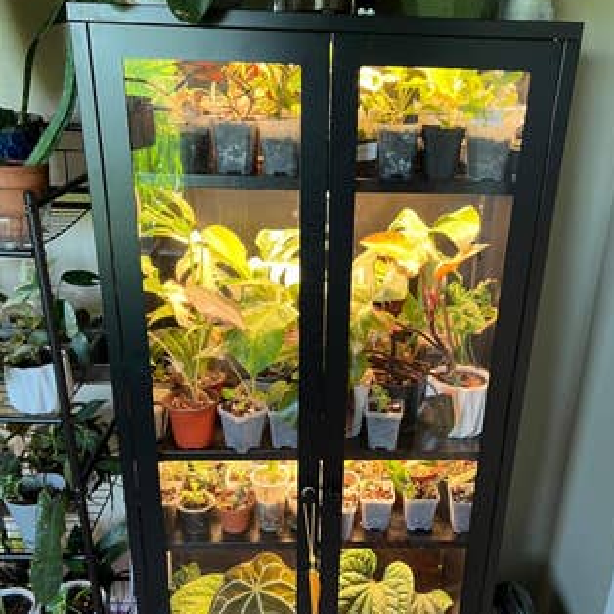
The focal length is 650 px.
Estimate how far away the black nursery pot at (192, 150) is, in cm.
106.3
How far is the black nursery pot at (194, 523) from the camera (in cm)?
129.9
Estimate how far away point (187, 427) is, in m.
1.197
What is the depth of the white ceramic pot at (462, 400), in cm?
123.2
